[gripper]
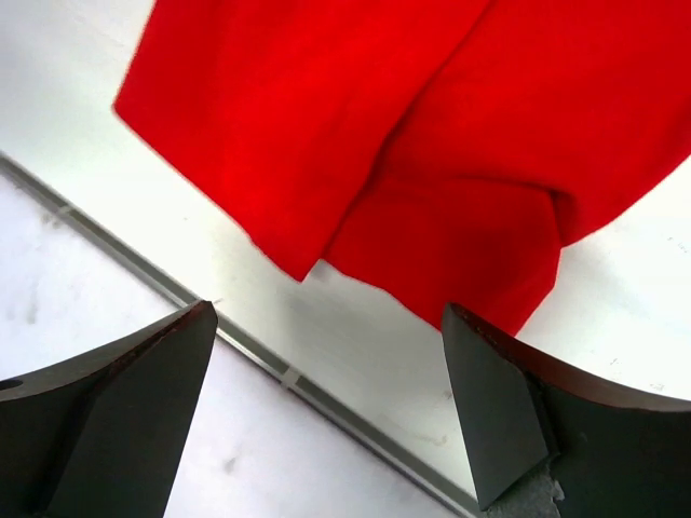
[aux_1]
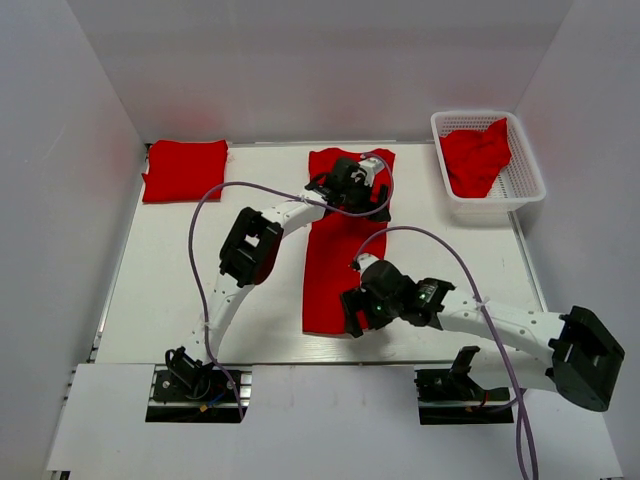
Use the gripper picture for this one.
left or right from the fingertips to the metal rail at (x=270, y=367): left
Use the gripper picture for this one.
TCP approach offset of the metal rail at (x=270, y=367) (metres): 0.019
